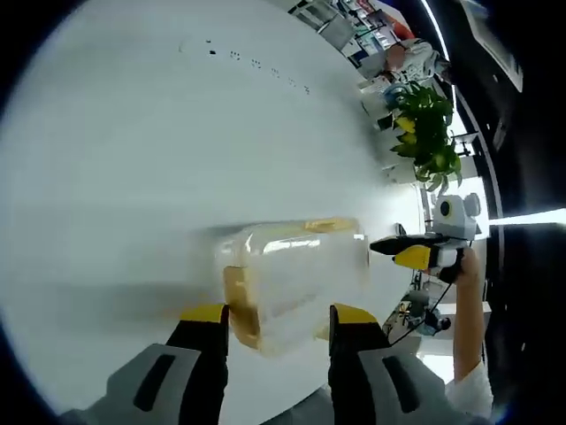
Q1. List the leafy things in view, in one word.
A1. Plant

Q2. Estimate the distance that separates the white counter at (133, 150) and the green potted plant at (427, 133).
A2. Roughly 62.0 centimetres

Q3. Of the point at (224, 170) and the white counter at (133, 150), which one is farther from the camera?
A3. The point at (224, 170)

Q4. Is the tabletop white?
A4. Yes, the tabletop is white.

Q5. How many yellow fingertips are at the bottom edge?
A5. There are two yellow fingertips at the bottom edge.

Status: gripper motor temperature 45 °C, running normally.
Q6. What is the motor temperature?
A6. 45 °C

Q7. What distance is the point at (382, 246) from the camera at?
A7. Roughly 24.9 centimetres

